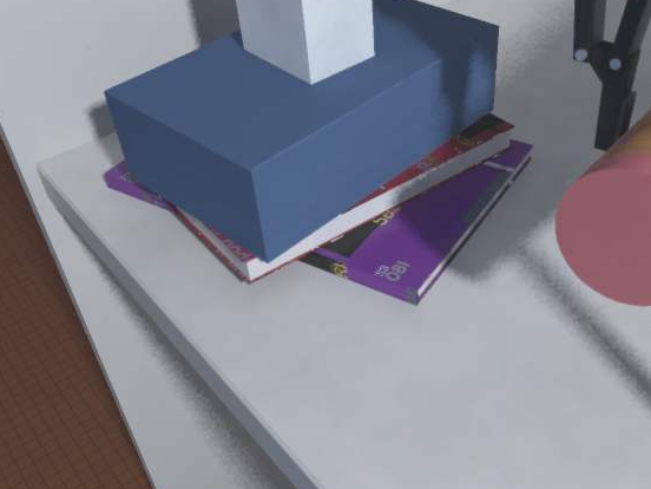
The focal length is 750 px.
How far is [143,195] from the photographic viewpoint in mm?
491

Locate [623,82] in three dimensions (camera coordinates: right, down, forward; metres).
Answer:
(0.121, -0.066, 0.302)

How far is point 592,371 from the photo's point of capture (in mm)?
354

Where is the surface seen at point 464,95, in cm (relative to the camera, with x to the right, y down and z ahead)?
(8.5, -9.2, 46.1)

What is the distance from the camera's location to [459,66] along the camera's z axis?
44.5cm

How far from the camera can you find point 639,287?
0.897 feet

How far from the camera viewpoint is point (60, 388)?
121.3cm

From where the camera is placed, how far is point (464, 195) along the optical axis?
0.453m

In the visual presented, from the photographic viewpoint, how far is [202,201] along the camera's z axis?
41.1cm

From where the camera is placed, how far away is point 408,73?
418mm

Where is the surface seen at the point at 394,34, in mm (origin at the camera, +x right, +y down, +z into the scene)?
(42, -126, 457)

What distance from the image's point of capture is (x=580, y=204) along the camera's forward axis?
0.274m
